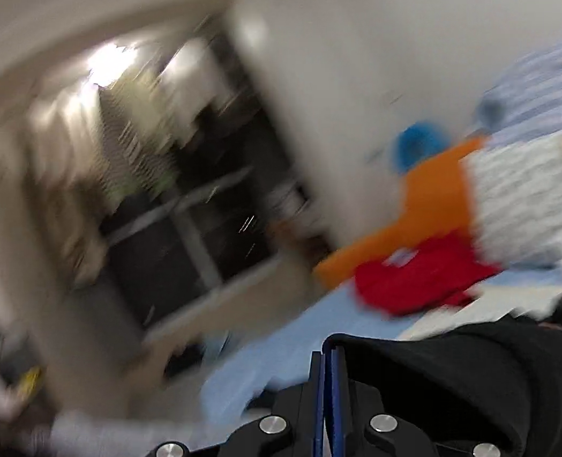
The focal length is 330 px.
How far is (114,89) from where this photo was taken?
216.0cm

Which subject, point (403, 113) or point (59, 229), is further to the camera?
point (59, 229)

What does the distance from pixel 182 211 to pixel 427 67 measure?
2205mm

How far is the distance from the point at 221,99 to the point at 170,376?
2276mm

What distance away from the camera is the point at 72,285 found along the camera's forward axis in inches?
85.86

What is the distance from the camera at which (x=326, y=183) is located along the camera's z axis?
180.4 cm

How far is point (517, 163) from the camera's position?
0.786 m

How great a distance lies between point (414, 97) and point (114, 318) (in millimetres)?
2699

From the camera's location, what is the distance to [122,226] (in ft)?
8.476

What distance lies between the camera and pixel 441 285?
35.32 inches

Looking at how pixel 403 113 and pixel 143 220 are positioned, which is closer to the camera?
pixel 403 113

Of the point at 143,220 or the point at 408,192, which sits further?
the point at 143,220

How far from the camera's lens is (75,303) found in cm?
222.4

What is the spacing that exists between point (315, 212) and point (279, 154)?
1164 millimetres

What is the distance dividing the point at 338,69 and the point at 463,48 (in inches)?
32.64

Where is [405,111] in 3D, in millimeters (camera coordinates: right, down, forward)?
(661, -672, 1662)

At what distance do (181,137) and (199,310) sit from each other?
1.442 metres

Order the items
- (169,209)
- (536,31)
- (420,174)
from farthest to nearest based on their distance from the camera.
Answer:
(169,209), (420,174), (536,31)

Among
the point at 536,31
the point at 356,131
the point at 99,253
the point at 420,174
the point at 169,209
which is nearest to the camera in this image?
the point at 536,31

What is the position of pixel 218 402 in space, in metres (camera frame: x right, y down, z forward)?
(-0.206, 0.519, 0.896)

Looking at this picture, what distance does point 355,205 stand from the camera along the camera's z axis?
1763 millimetres

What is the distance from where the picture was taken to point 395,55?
154.2 centimetres

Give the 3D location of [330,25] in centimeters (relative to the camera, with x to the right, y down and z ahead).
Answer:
(24.9, -125.6, 173.3)
